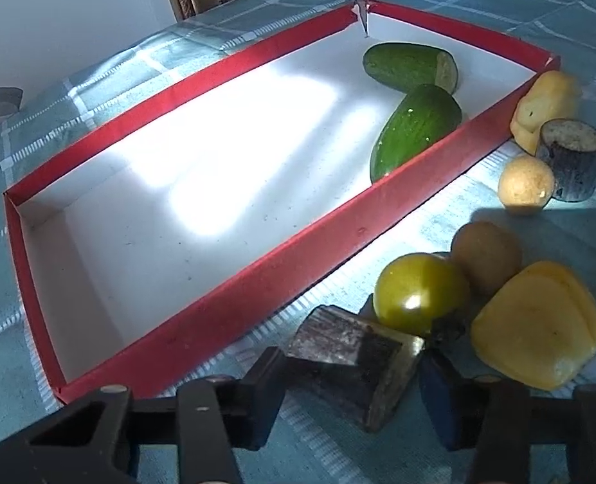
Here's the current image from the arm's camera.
Q: which is deeper the surface at column 411, row 123 or the surface at column 98, row 77
Options: the surface at column 411, row 123 | the surface at column 98, row 77
A: the surface at column 98, row 77
Q: Quick one: depth of the surface at column 422, row 225?
Options: 0.217 m | 0.116 m | 0.062 m
A: 0.217 m
Q: Tell me the distance from the viewpoint to the surface at column 20, row 286.
Options: 0.115 m | 0.198 m
A: 0.198 m
